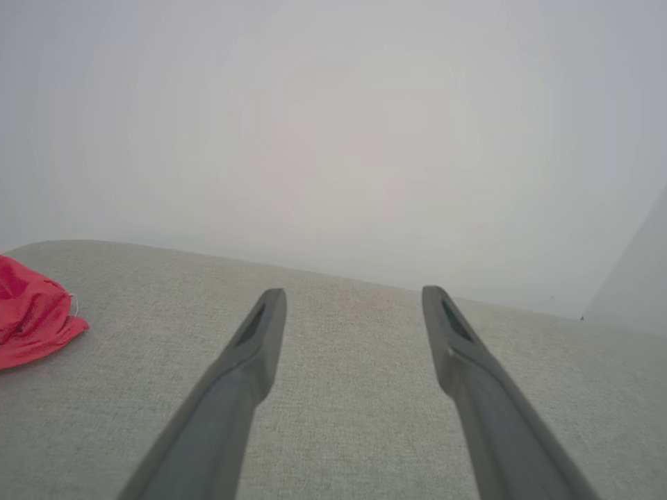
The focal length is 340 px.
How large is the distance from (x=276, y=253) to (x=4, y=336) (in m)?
0.40

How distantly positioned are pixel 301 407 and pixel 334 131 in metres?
0.41

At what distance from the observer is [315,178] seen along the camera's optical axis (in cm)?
56.2

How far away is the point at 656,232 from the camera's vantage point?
60.6 cm

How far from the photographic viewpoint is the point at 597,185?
599 mm

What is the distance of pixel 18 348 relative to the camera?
0.795 feet

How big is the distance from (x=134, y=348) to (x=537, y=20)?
2.150ft

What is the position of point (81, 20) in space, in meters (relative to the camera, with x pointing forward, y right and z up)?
(0.444, -0.333, 0.303)

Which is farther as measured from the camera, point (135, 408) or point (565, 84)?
point (565, 84)

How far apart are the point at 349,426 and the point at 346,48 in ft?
1.56

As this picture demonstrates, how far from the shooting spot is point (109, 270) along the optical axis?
14.98 inches

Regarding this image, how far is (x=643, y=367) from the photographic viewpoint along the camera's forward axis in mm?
343

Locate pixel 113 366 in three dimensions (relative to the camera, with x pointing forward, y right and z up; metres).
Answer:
(0.268, -0.167, -0.088)

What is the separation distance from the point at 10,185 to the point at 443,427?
2.278ft

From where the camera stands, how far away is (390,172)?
565 mm

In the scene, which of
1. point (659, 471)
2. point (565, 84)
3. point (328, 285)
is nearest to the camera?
point (659, 471)

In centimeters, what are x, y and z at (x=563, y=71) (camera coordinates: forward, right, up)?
(50.3, 36.9, 28.7)

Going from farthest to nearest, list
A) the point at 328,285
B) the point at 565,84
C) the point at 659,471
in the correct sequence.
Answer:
the point at 565,84 > the point at 328,285 > the point at 659,471

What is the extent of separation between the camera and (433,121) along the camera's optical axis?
530 millimetres

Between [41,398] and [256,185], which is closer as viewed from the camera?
[41,398]

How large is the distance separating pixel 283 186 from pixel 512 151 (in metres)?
0.40

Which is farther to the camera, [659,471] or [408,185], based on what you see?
[408,185]

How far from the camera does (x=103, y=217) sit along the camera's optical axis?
0.57m
